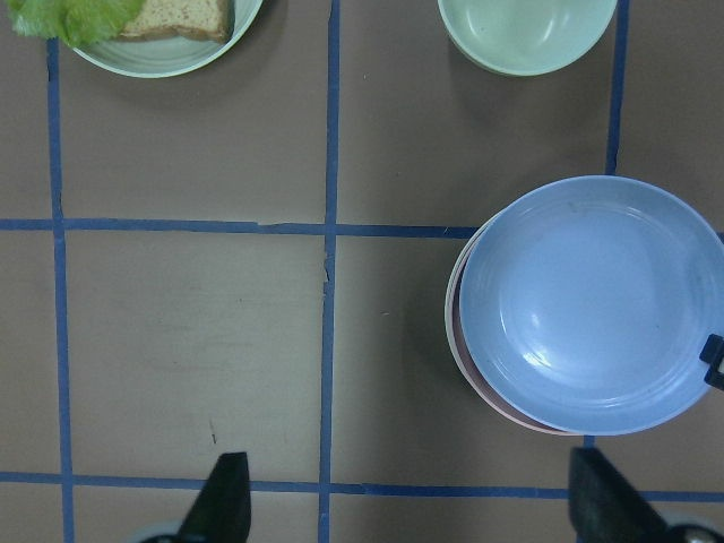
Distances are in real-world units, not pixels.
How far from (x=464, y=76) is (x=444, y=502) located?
1.271 feet

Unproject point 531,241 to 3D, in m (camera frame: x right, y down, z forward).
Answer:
(0.134, -0.024, 0.427)

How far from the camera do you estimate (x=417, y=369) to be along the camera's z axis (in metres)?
0.478

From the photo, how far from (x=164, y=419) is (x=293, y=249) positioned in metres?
0.200

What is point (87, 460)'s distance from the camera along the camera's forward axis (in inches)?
19.39

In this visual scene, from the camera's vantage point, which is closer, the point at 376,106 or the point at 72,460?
the point at 376,106

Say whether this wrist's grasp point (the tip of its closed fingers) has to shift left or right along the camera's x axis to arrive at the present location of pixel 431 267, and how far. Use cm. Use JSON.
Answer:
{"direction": "right", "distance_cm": 4.6}

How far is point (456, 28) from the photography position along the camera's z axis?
421 mm

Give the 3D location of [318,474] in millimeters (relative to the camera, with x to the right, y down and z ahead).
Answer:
(-45, 191, 490)

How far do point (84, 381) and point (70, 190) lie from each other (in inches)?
6.91

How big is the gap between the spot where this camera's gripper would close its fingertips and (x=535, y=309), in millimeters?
310

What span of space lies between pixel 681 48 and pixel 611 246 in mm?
183

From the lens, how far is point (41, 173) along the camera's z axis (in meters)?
0.466

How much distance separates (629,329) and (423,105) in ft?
0.845

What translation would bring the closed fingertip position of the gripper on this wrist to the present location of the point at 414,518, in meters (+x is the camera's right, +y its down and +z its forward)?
(0.033, 0.175, 0.332)

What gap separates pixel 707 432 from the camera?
0.478 m

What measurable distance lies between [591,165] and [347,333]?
26.0cm

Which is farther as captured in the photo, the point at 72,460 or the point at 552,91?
the point at 72,460

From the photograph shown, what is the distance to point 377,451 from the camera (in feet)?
1.596

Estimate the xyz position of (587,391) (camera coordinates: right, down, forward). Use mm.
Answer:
(183, 101, 434)

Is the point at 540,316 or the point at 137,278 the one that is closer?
the point at 540,316

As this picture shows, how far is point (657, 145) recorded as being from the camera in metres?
0.453

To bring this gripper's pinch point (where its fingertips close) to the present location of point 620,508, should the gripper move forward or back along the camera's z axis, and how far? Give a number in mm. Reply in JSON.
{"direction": "back", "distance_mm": 44}

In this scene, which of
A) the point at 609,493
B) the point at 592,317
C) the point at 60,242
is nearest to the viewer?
the point at 609,493

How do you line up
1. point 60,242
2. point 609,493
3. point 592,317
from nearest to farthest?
point 609,493 → point 592,317 → point 60,242

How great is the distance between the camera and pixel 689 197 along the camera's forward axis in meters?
0.457

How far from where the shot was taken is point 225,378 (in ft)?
1.579
